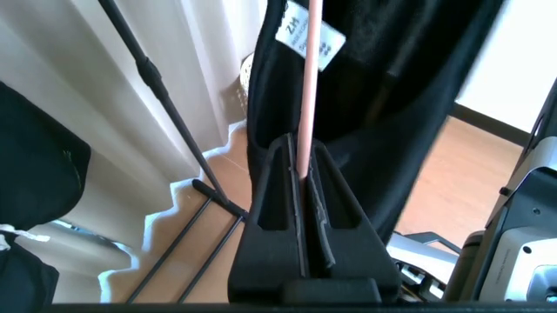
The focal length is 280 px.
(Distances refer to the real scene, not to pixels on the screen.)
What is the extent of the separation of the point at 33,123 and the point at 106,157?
0.267 m

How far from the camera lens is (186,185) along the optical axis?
4.225 feet

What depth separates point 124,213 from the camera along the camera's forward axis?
3.350 feet

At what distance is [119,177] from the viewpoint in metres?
0.874

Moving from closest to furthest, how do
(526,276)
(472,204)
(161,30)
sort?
(526,276) < (161,30) < (472,204)

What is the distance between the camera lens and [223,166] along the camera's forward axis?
52.41 inches

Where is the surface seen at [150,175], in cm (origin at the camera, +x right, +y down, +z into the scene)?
(-46.0, 6.9, 103.3)

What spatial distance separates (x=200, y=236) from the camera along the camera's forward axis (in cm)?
118.0

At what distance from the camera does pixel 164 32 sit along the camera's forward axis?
77.6cm

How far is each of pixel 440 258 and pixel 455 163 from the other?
1.934ft

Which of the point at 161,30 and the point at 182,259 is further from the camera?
the point at 182,259

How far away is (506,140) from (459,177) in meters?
0.329

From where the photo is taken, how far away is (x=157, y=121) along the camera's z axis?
86.8 cm

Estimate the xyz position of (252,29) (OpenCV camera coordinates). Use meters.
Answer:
(-0.093, -0.499, 1.121)

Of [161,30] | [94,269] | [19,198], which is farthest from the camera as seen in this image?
[94,269]

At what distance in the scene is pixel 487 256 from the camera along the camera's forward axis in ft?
1.012

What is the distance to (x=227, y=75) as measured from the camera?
1.129 metres

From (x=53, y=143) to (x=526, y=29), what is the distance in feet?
4.749

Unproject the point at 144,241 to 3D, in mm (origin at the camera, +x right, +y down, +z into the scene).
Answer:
(-549, 353, 1175)

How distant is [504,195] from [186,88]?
0.895 meters

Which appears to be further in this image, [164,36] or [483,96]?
[483,96]

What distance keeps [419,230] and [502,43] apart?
2.564 ft

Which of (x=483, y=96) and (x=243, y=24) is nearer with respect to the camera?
(x=243, y=24)
